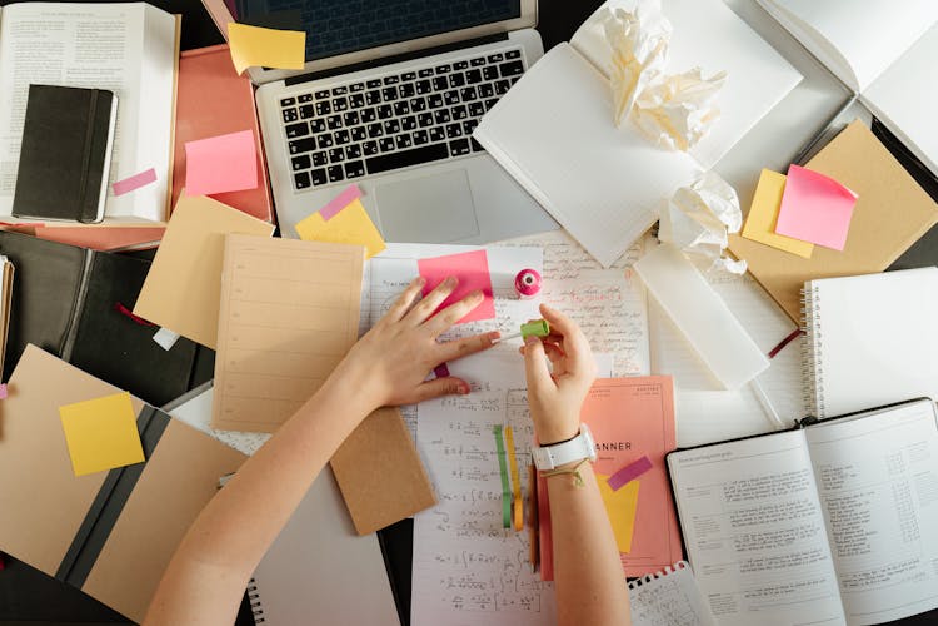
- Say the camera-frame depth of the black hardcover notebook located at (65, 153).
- Around 91.0 cm.
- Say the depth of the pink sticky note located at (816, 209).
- Around 90.3 cm.
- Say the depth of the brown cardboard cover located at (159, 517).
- Around 92.8 cm.
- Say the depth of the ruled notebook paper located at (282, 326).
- Around 93.2 cm.
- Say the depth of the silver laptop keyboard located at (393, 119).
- Around 94.1 cm.
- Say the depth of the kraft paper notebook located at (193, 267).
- Around 95.2 cm.
